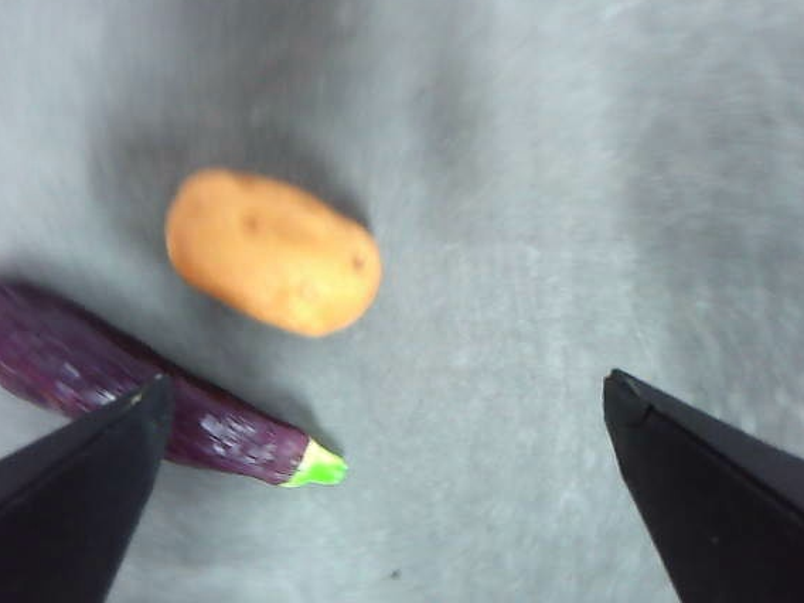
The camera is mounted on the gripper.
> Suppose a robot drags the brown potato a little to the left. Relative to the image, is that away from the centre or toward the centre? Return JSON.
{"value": "away from the centre"}
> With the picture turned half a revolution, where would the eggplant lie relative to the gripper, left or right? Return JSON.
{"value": "right"}
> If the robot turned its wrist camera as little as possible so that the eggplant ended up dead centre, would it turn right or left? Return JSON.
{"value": "left"}
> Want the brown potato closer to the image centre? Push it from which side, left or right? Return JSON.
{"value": "left"}
